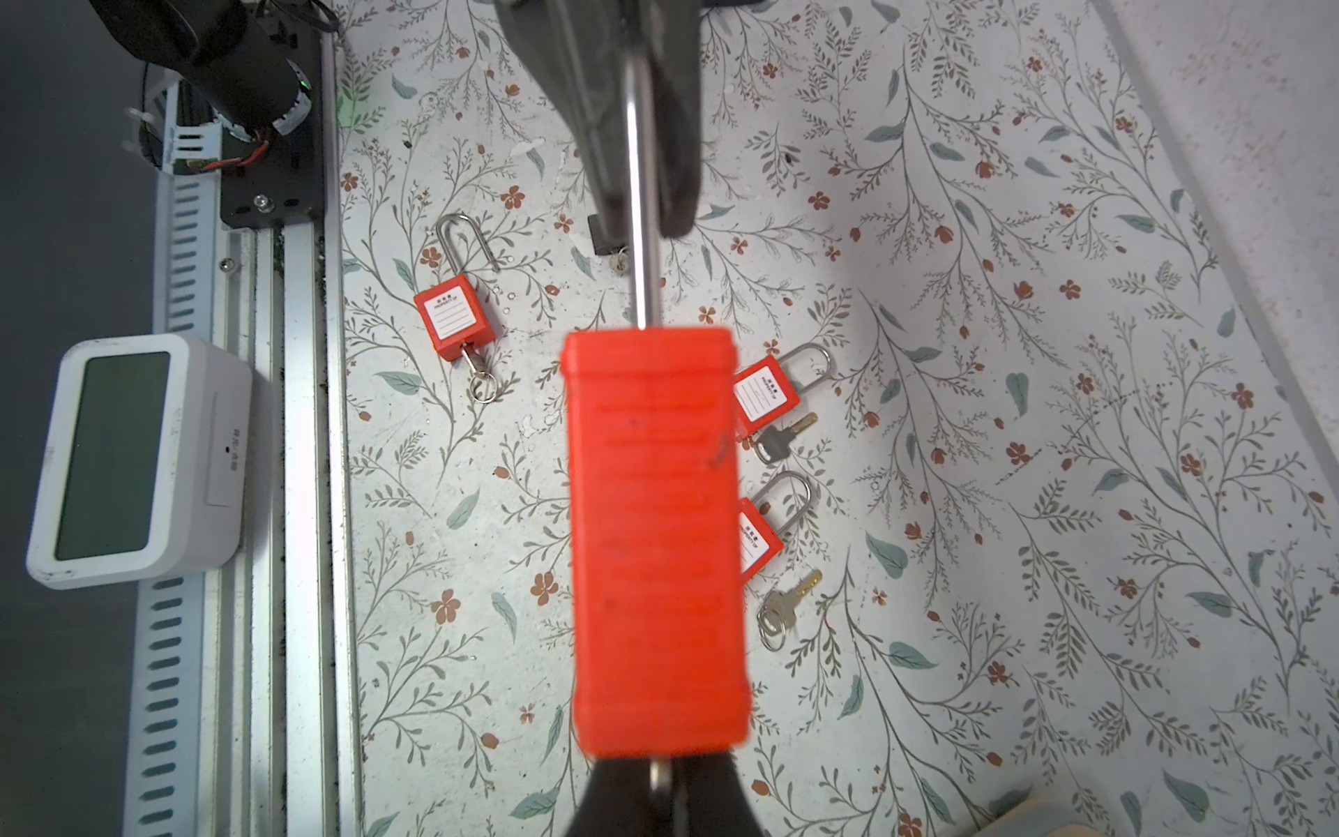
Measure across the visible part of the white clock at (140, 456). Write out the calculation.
Actual span ≈ 13.3 cm
Edge pixels: (131, 579), (149, 335)
Apparent span = √((149 − 131)² + (579 − 335)²) = 245 px
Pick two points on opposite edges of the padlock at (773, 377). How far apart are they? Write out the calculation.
Actual span ≈ 3.8 cm
Edge pixels: (762, 359), (792, 408)
Apparent span = √((792 − 762)² + (408 − 359)²) = 57 px
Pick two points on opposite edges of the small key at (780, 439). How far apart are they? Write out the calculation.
Actual span ≈ 4.7 cm
Edge pixels: (756, 452), (813, 423)
Apparent span = √((813 − 756)² + (452 − 423)²) = 64 px
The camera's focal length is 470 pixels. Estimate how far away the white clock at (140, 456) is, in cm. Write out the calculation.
Depth = focal length × actual span ÷ apparent span = 470 × 13.3 ÷ 245 = 25.5 cm
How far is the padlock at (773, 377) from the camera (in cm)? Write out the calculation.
Depth = focal length × actual span ÷ apparent span = 470 × 3.8 ÷ 57 = 31.3 cm
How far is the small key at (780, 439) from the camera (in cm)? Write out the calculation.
Depth = focal length × actual span ÷ apparent span = 470 × 4.7 ÷ 64 = 34.5 cm
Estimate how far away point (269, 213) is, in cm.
35.1
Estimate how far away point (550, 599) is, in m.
0.309
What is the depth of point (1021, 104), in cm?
42.0
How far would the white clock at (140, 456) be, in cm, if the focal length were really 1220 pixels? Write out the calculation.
Depth = focal length × actual span ÷ apparent span = 1220 × 13.3 ÷ 245 = 66.2 cm
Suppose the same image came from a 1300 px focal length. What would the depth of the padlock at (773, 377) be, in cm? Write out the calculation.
Depth = focal length × actual span ÷ apparent span = 1300 × 3.8 ÷ 57 = 86.7 cm
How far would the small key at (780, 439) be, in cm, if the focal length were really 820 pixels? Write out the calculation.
Depth = focal length × actual span ÷ apparent span = 820 × 4.7 ÷ 64 = 60.2 cm
